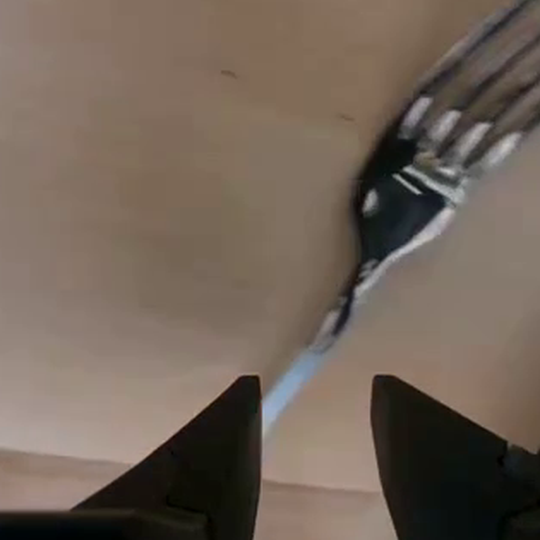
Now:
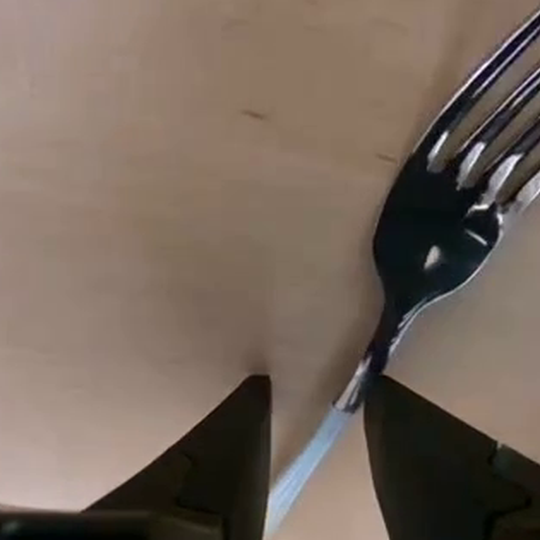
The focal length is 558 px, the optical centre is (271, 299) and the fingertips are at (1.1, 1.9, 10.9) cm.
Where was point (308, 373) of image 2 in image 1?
[284, 316]
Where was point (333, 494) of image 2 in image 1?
[301, 428]
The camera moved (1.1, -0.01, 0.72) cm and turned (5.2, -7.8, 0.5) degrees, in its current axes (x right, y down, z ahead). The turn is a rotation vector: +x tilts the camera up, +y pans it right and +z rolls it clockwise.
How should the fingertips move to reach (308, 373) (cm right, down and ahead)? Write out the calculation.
Same point in image 1: (284, 316)
Lens distortion: small
Without the rotation = (284, 316) rotated by (-5.2, 7.8, -0.5) degrees = (362, 367)
Parallax in x = 362 - 308 = 54 px
Pixels from centre = 362 - 271 = 91 px
Depth = (focal length × move right - pixels from centre × move ahead) / parallax = (558 × 1.1 - 91 × 0.72) / 54 = (613.8 - 65.52) / 54 = 548.28 / 54 = 10.2 cm
Right of the camera = (x - centre x) × depth / focal length = (308 - 271) × 10.2 / 558 = 0.7 cm
Down from the camera = (y - centre y) × depth / focal length = (373 - 299) × 10.2 / 558 = 1.4 cm
From the fingertips = (right, down, depth) - fingertips = (0.7, 1.4, 10.2) - (1.1, 1.9, 10.9) = (-0.4, -0.5, -0.7) cm
Is that point where the fingertips would close? yes
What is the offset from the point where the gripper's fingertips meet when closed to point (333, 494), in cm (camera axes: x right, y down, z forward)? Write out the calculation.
Same point in image 1: (301, 428)
Lens distortion: small
Without the rotation = (301, 428) rotated by (-5.2, 7.8, -0.5) degrees = (381, 485)
Parallax in x = 381 - 333 = 48 px
Pixels from centre = 381 - 271 = 110 px
Depth = (focal length × move right - pixels from centre × move ahead) / parallax = (558 × 1.1 - 110 × 0.72) / 48 = (613.8 - 79.2) / 48 = 534.6 / 48 = 11.1 cm
Right of the camera = (x - centre x) × depth / focal length = (333 - 271) × 11.1 / 558 = 1.2 cm
Down from the camera = (y - centre y) × depth / focal length = (494 - 299) × 11.1 / 558 = 3.9 cm
From the fingertips = (right, down, depth) - fingertips = (1.2, 3.9, 11.1) - (1.1, 1.9, 10.9) = (0.1, 2.0, 0.2) cm
Is that point where the fingertips would close? no
